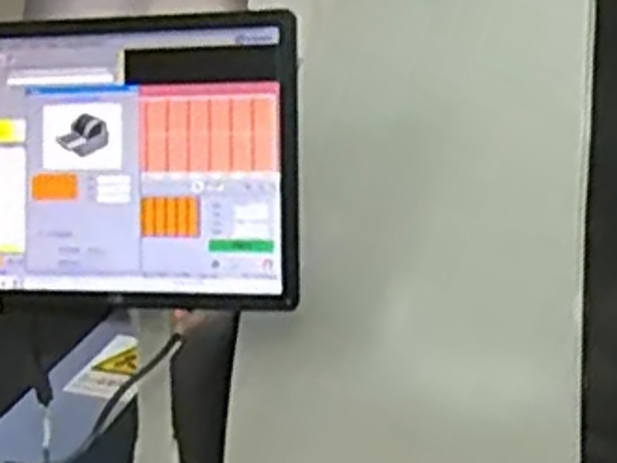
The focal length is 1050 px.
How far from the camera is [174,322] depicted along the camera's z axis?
1.194m

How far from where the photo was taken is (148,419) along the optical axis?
4.014ft

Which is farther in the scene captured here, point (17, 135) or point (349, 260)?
point (349, 260)

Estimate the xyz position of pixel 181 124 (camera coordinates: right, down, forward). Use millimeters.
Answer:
(-135, -115, 1118)

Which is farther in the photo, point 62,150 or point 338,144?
point 338,144

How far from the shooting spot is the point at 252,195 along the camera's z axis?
1.107 m

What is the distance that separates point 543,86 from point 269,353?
642mm

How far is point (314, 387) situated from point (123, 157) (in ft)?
1.232

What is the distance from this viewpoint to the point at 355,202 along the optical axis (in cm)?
127.4

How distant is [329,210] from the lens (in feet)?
4.132

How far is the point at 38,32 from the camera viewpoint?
3.718 ft

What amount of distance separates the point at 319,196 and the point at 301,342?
17.3cm

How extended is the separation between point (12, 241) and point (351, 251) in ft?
1.327

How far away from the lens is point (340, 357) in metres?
1.313

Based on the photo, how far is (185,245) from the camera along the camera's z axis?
1.118 metres

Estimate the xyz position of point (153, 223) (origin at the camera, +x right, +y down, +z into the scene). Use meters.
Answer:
(-0.166, -0.008, 1.123)

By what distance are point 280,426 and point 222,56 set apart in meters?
0.447

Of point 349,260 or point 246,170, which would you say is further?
point 349,260

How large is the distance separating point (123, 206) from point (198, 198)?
0.083 meters

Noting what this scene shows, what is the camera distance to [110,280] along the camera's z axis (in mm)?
1111

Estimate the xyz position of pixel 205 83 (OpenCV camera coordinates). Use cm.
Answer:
(-10.9, -15.9, 112.2)
